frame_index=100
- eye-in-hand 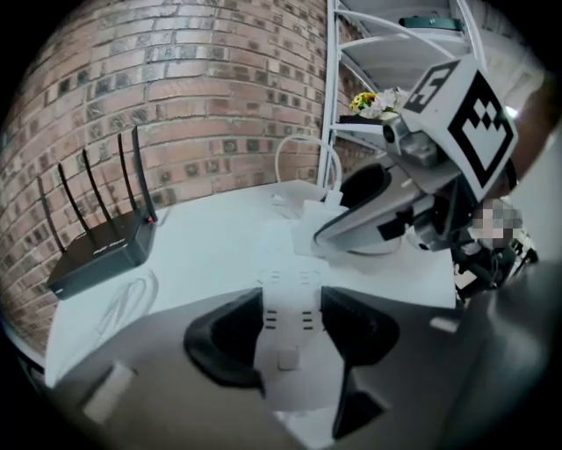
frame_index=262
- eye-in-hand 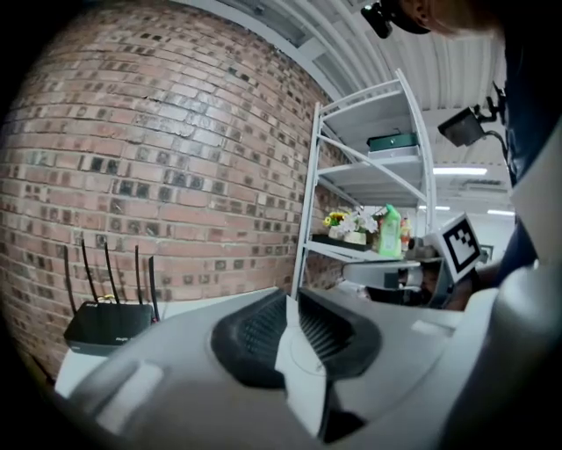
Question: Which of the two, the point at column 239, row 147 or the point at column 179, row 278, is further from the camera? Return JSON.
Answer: {"result": "point at column 239, row 147"}

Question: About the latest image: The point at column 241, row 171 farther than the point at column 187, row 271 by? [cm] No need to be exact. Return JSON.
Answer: {"result_cm": 11}

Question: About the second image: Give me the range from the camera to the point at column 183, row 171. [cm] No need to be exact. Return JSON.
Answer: {"result_cm": 37}

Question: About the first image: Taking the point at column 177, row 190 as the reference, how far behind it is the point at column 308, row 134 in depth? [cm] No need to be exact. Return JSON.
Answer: {"result_cm": 19}

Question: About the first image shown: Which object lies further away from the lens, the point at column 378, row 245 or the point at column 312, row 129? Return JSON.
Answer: {"result": "point at column 312, row 129"}

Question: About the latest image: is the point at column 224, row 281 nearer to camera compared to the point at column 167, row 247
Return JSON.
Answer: {"result": false}

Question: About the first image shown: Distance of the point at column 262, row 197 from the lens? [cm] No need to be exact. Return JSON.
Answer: {"result_cm": 39}

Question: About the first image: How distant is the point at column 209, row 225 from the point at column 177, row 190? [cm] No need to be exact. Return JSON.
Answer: {"result_cm": 21}

